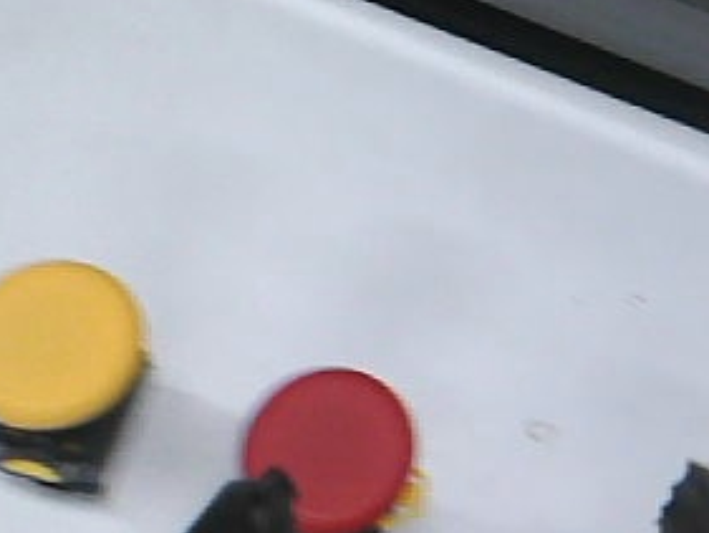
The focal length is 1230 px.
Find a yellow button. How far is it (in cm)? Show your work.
Location: (51, 342)
Endpoints: (44, 264), (60, 428)
Apparent size = sqrt((60 - 44)^2 + (428 - 264)^2) = 165 px
Actual size: about 3.6 cm
Depth = focal length * actual size / apparent size = 1230 * 3.6 / 165 = 26.8 cm
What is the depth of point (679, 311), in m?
0.378
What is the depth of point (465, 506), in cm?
34.4
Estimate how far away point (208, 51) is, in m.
0.384
